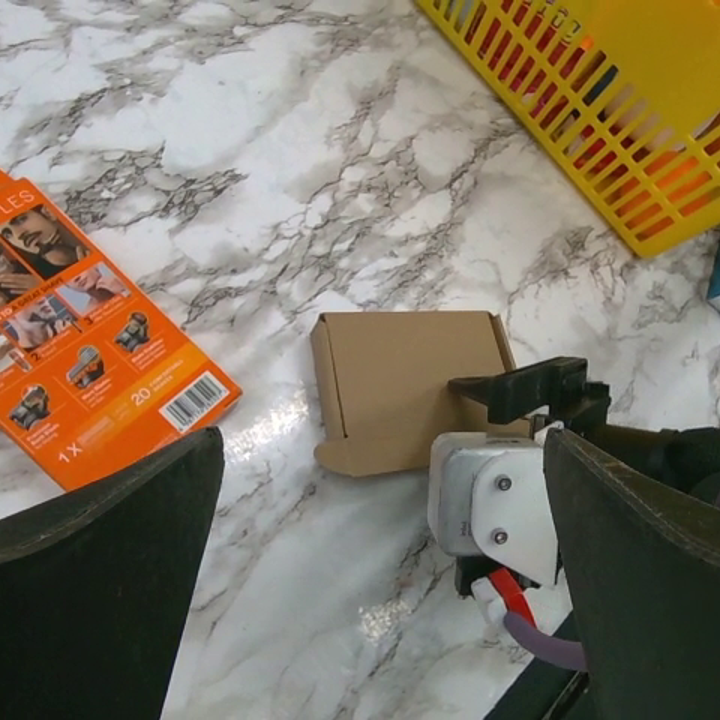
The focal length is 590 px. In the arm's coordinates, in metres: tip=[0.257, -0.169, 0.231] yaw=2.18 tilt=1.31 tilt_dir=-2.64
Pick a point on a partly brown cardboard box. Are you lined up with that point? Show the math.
Partly brown cardboard box: at (387, 366)
Going straight down, the gripper lands at: (254, 544)
Offset right in the picture ≈ 0.069 m
Offset up in the picture ≈ 0.109 m
Picture right, in the arm's axes = (cos(yaw), sin(yaw)) = (cos(2.18), sin(2.18)) = (-0.572, 0.820)
Picture up, in the arm's axes = (-sin(yaw), cos(yaw)) = (-0.820, -0.572)
Move = offset right * picture right + offset up * picture up = 0.069 * (-0.572, 0.820) + 0.109 * (-0.820, -0.572) = (-0.129, -0.006) m
New position = tip + move = (0.257, -0.169) + (-0.129, -0.006) = (0.128, -0.175) m
Distance to move = sqrt((-0.129)^2 + (-0.006)^2) = 0.129 m
Lined up (within 0.02 m)? 0.129 >= 0.02, so no
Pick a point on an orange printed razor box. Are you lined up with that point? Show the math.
Orange printed razor box: at (36, 326)
Going straight down, the gripper lands at: (254, 544)
Offset right in the picture ≈ -0.127 m
Offset up in the picture ≈ 0.101 m
Picture right, in the arm's axes = (cos(yaw), sin(yaw)) = (cos(2.18), sin(2.18)) = (-0.572, 0.820)
Picture up, in the arm's axes = (-sin(yaw), cos(yaw)) = (-0.820, -0.572)
Move = offset right * picture right + offset up * picture up = -0.127 * (-0.572, 0.820) + 0.101 * (-0.820, -0.572) = (-0.010, -0.162) m
New position = tip + move = (0.257, -0.169) + (-0.010, -0.162) = (0.247, -0.331) m
Distance to move = sqrt((-0.010)^2 + (-0.162)^2) = 0.162 m
Lined up (within 0.02 m)? 0.162 >= 0.02, so no
